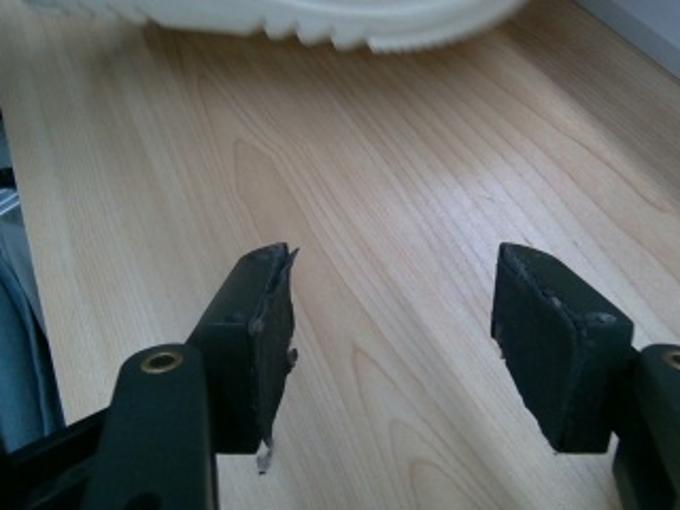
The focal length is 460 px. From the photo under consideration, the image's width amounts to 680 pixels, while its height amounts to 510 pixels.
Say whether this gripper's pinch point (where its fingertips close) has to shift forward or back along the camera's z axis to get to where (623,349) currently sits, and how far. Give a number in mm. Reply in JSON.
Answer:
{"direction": "back", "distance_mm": 42}

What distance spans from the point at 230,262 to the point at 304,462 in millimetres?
93

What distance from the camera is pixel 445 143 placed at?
0.208 meters

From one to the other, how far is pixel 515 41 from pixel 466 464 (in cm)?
19.1

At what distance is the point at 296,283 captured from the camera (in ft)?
0.659

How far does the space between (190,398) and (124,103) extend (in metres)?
0.267

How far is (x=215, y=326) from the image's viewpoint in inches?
2.81

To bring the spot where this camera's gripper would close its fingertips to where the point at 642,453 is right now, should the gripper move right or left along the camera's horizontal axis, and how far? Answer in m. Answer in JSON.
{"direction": "right", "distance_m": 0.031}

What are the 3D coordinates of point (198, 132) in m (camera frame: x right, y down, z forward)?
(-0.076, -0.066, 0.252)

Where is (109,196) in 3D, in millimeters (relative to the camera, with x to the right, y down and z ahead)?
(-124, -32, 252)

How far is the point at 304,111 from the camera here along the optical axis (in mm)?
238

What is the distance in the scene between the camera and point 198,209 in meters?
0.231

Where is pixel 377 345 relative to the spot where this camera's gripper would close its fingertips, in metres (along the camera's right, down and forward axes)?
(0.002, 0.027, 0.069)

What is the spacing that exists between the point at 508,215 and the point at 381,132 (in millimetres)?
73

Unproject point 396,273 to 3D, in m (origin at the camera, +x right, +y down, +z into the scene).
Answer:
(0.023, 0.007, 0.190)

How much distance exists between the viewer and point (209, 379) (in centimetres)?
7.3

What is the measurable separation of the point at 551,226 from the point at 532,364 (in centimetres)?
11.1

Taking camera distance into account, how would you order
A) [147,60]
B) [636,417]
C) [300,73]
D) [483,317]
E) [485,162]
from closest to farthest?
[636,417], [483,317], [485,162], [300,73], [147,60]

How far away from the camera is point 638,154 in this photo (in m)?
0.181

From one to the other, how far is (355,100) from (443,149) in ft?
0.179

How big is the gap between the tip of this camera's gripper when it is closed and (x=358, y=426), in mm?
81

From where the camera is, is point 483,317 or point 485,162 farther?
point 485,162

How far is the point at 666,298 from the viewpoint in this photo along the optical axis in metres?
0.158

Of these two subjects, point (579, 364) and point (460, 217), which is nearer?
point (579, 364)

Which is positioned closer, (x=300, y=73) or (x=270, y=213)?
(x=270, y=213)

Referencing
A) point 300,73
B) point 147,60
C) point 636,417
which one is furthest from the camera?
point 147,60

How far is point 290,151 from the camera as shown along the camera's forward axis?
23.0 cm
